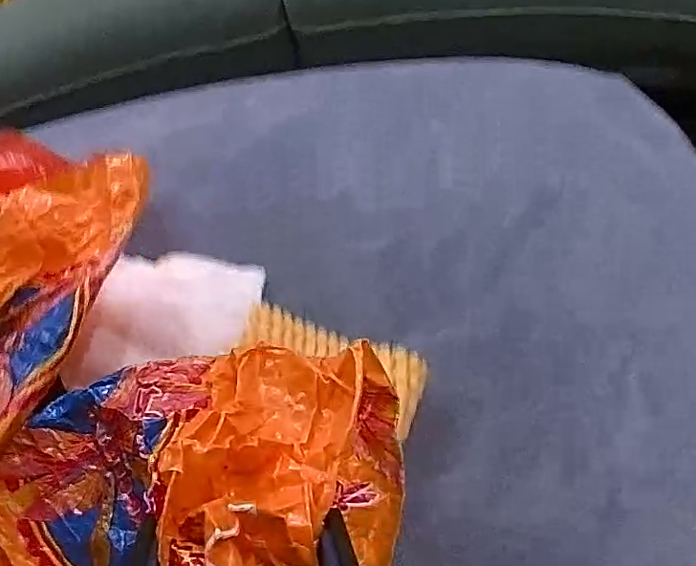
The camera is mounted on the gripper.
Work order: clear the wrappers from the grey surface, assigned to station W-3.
Question: Is it point (428, 541) or the white wad at (171, 309) that's farther from the camera?
Answer: The white wad at (171, 309).

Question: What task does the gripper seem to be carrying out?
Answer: It seems to be picking up or clearing crumpled wrappers and other litter from a grey surface.

Question: Is distance camera to point (207, 338) smaller than 10 inches? (Y/N)
Answer: Y.

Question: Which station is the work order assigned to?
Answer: Station W-3

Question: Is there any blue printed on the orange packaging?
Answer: Yes, the orange packaging has blue areas on it.

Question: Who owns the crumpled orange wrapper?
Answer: The photo can't tell who owns it.

Question: Distance from point (290, 362) to the white wad at (171, 309)?
Answer: 4.3 inches.

